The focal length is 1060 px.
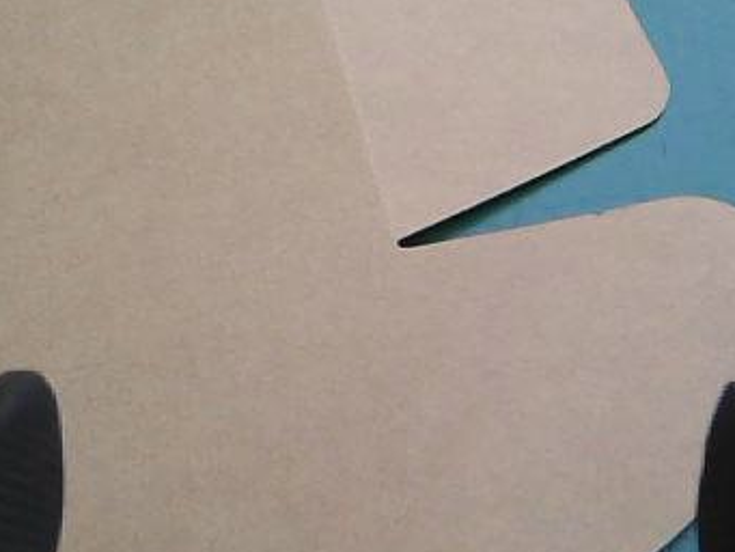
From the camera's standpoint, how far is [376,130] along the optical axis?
0.317m

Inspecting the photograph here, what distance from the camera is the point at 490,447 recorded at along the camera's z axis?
0.876ft

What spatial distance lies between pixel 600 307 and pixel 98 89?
6.41 inches

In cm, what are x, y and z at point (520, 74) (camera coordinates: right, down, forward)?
(4.8, -6.3, 33.0)

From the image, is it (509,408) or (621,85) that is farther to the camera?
(621,85)

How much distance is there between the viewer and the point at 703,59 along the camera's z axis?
0.335m

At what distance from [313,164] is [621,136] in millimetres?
93

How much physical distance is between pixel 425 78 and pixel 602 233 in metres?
0.075

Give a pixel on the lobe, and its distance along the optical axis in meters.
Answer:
(587, 333), 0.284 meters

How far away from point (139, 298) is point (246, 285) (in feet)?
0.094

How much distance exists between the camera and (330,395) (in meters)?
0.273

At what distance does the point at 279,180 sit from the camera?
0.306 meters

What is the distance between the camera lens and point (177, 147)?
0.312m

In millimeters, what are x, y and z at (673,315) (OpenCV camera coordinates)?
(82, 10, 287)

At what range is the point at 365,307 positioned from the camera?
0.286 meters

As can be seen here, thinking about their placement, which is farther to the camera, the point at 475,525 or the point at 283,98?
the point at 283,98

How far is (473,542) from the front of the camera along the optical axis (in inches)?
10.06
